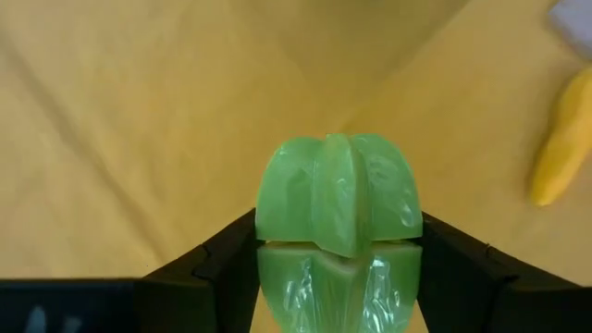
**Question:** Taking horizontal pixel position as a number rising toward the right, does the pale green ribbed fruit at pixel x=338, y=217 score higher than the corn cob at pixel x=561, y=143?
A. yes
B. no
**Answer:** B

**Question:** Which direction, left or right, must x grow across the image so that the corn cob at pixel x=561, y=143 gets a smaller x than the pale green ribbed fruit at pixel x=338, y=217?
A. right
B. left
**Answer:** B

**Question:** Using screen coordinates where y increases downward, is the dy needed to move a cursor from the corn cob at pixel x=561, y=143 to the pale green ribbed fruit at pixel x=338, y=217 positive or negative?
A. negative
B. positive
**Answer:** B

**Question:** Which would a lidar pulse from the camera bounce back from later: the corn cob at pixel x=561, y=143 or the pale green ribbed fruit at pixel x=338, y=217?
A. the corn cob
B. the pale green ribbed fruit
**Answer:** A

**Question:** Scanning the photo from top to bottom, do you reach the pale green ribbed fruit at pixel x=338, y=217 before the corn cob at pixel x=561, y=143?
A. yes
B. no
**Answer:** B

